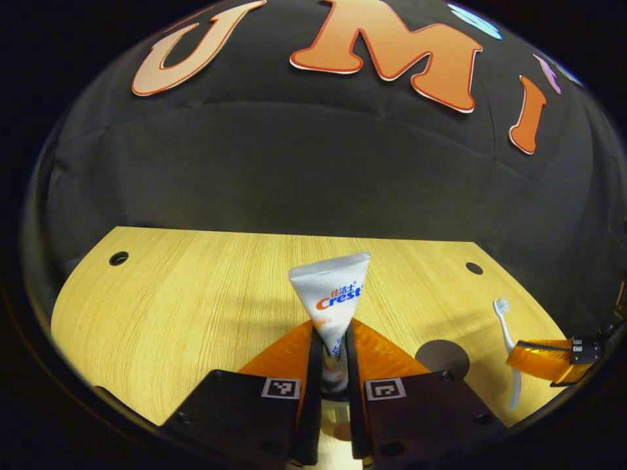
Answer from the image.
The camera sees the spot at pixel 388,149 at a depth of 356mm.
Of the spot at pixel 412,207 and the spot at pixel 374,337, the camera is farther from the spot at pixel 412,207.
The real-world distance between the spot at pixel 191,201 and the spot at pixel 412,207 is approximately 501mm.
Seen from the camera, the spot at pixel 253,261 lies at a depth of 407mm.
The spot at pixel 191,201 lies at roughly 405mm from the camera.
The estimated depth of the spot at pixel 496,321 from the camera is 271mm.
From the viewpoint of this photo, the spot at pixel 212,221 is 442mm away.
